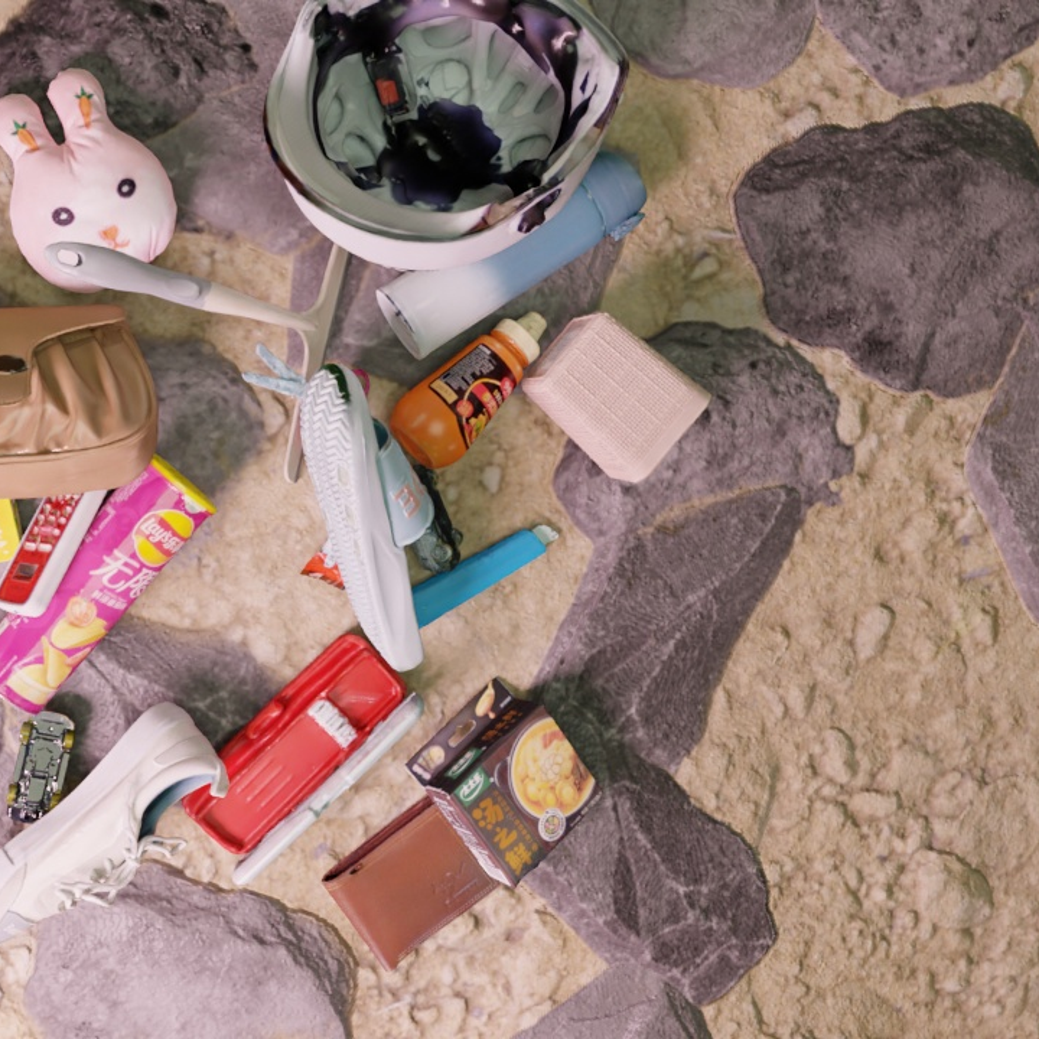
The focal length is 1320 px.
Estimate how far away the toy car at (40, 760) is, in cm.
103.9
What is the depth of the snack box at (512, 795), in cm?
108.2
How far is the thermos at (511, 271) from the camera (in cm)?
102.8
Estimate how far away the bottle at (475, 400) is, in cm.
104.3
